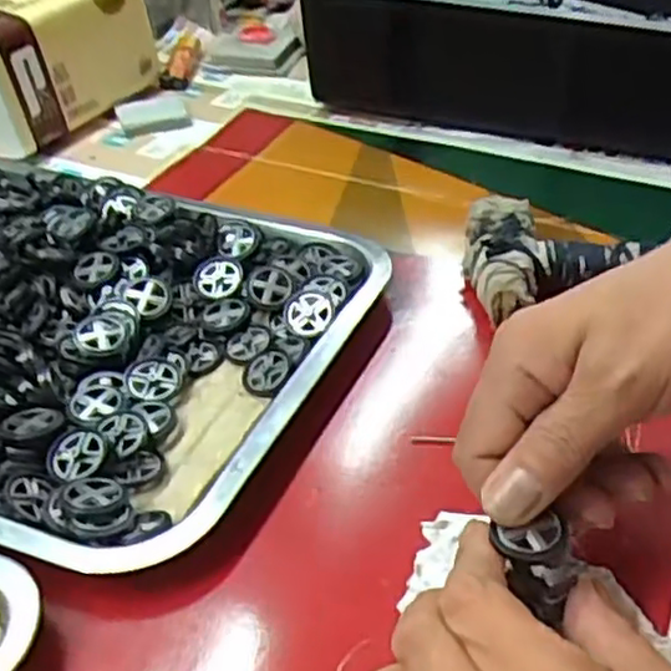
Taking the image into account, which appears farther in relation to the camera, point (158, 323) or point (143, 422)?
point (158, 323)

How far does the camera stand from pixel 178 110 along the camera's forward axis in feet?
2.257

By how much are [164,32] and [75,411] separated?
496mm

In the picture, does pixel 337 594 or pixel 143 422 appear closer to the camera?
pixel 337 594

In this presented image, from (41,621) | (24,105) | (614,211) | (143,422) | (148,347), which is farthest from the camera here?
(24,105)

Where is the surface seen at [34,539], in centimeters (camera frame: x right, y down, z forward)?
(-12.0, 8.3, 34.3)

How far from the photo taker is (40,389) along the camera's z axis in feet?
1.339

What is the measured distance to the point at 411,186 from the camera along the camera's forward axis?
57.8 cm

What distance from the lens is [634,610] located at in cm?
30.4

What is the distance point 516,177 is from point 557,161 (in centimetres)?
3.2

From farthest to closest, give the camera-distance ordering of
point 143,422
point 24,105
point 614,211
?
point 24,105 > point 614,211 > point 143,422

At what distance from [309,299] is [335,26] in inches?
10.59

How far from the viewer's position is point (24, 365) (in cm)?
42.2

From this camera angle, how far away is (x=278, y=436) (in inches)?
15.19

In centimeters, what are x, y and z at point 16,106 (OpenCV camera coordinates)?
(-21.8, -15.6, 62.1)

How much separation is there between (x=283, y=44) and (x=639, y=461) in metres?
0.553

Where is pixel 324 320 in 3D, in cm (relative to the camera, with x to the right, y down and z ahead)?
(-0.5, -0.7, 45.1)

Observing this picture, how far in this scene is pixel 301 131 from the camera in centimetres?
64.0

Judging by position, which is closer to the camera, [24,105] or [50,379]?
[50,379]

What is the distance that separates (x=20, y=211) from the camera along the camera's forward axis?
0.528m

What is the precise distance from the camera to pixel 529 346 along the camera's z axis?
287mm

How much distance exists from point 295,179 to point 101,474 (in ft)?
0.979

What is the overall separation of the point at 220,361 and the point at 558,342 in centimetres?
21.6
